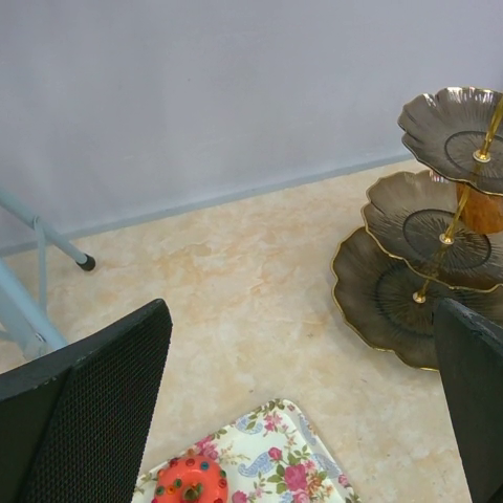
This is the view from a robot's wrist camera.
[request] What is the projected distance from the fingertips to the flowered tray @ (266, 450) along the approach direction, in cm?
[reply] 6
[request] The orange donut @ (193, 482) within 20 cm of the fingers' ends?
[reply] no
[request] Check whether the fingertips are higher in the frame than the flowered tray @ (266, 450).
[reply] yes
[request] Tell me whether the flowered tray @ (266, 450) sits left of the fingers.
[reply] yes
